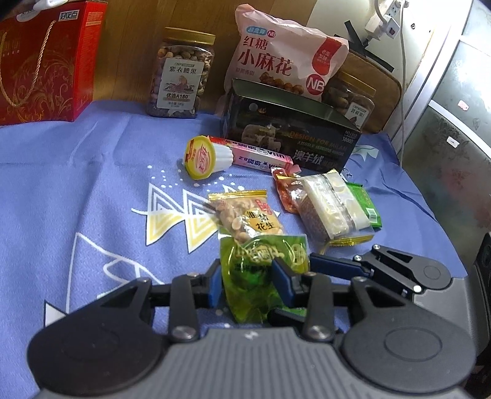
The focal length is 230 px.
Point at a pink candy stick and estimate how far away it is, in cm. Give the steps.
Position in the image: (261, 153)
Endpoints: (251, 168), (256, 147)
Size in the image = sqrt((256 - 251)^2 + (168 - 147)^2) = 22 px
True size: about 2.8 cm
Distance from the camera = focal length * true size / size in the image = 230 * 2.8 / 22 = 29.3 cm
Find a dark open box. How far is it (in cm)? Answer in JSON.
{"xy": [295, 129], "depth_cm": 29.8}
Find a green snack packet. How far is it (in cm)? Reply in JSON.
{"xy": [264, 270], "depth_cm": 13.6}
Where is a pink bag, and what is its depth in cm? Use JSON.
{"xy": [285, 58], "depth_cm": 34.2}
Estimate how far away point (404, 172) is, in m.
0.504
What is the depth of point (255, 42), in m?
0.322
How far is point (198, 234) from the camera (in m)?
0.194
